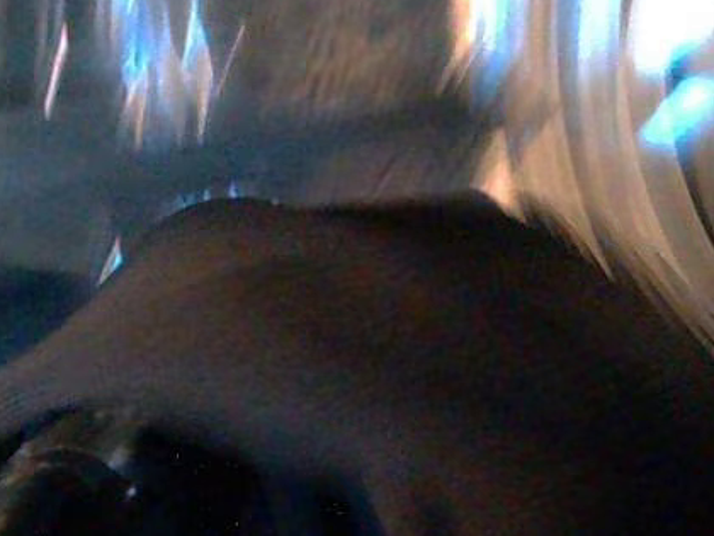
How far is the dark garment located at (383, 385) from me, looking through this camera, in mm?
approximately 73 millimeters
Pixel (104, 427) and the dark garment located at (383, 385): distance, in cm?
approximately 2.7 centimeters
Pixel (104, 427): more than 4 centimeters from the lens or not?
yes
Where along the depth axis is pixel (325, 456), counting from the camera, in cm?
approximately 6.8 centimeters
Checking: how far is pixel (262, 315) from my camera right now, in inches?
approximately 3.0 inches
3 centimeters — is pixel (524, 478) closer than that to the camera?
no
